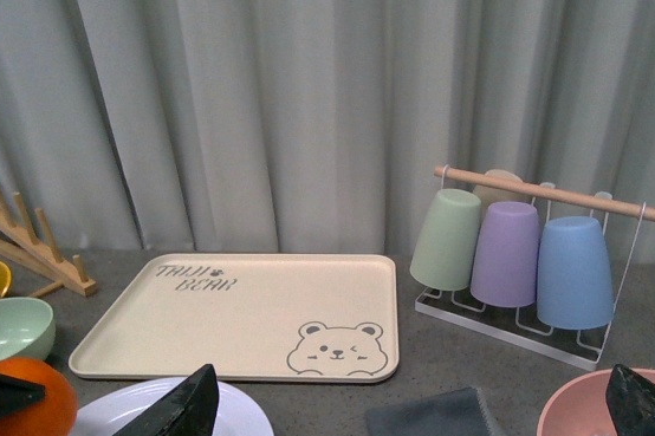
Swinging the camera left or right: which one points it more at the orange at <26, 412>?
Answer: left
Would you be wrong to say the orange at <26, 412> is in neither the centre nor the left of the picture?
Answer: yes
